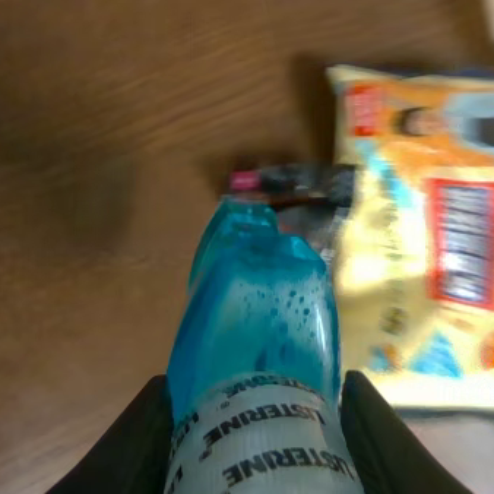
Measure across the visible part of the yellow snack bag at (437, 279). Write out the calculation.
True size ≈ 19.1 cm
Opposite edges: (430, 409), (448, 79)
Size in the image = √((448 − 430)² + (409 − 79)²) = 330 px
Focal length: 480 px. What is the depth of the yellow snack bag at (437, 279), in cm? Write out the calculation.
Depth = focal length × true size ÷ size in the image = 480 × 19.1 ÷ 330 = 27.8 cm
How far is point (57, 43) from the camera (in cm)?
26.8
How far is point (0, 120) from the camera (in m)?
0.27
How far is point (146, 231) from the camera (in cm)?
29.1
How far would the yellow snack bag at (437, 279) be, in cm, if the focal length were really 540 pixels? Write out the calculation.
Depth = focal length × true size ÷ size in the image = 540 × 19.1 ÷ 330 = 31.3 cm
